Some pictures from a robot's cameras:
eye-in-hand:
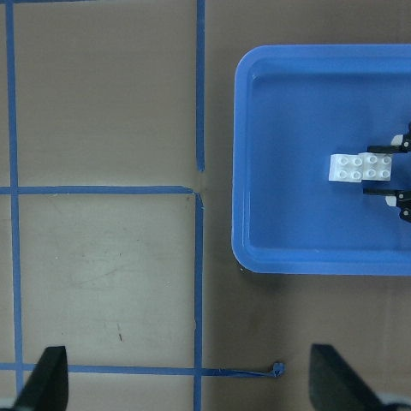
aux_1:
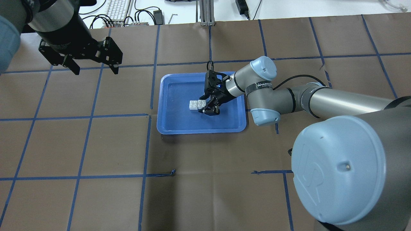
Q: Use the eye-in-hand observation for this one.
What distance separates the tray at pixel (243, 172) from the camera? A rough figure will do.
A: 0.47 m
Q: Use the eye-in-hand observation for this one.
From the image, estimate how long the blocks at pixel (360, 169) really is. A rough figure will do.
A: 0.07 m
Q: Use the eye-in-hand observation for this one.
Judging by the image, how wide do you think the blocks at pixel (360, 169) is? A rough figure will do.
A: 0.03 m
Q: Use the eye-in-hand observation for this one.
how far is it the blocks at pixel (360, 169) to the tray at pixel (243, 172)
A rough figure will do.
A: 0.14 m
